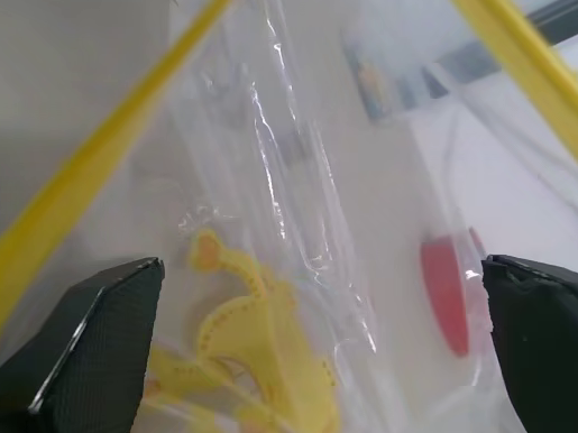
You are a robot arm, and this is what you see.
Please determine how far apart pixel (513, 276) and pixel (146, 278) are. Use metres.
0.074
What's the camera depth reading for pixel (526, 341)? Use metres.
0.080
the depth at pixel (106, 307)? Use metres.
0.071
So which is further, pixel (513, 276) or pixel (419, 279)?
pixel (419, 279)
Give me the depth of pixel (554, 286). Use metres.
0.074
